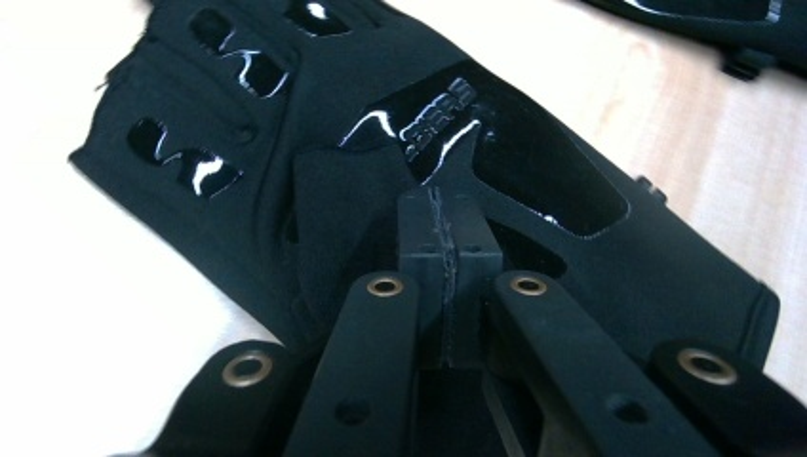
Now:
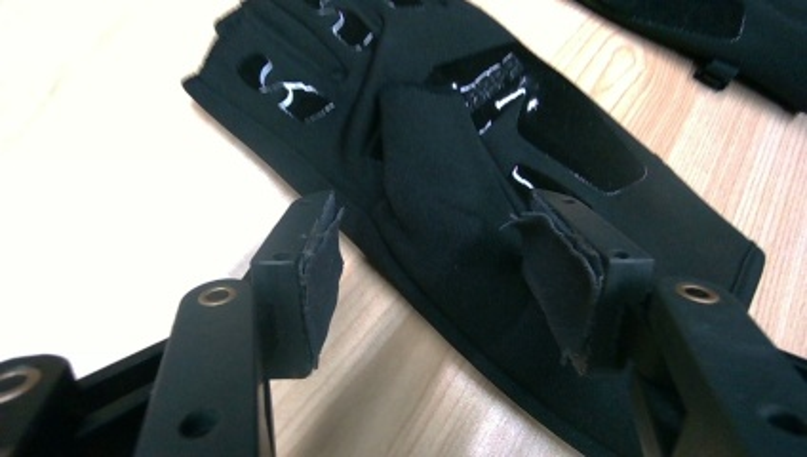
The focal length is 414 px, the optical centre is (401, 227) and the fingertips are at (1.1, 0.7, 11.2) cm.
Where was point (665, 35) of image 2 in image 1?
[680, 25]
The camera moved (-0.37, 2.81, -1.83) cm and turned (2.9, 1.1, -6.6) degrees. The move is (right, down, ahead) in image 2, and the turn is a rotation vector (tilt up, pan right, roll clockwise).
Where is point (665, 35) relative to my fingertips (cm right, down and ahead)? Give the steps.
Same point in image 1: (680, 25)
Lens distortion: small
Without the rotation = (680, 25) rotated by (-2.9, -1.1, 6.6) degrees = (682, 84)
Parallax in y = 84 - 35 = 49 px
Pixels from centre = 84 - 227 = -143 px
Depth = (focal length * move down - pixels from centre * move ahead) / parallax = (414 * 2.81 - (-143) * (-1.83)) / 49 = (1163.34 - 261.69) / 49 = 901.65 / 49 = 18.4 cm
Right of the camera: about 11.9 cm
Down from the camera: about -8.6 cm
Offset = (right, down, depth) - fingertips = (11.9, -8.6, 18.4) - (1.1, 0.7, 11.2) = (10.8, -9.3, 7.2) cm
Between the fingers? no
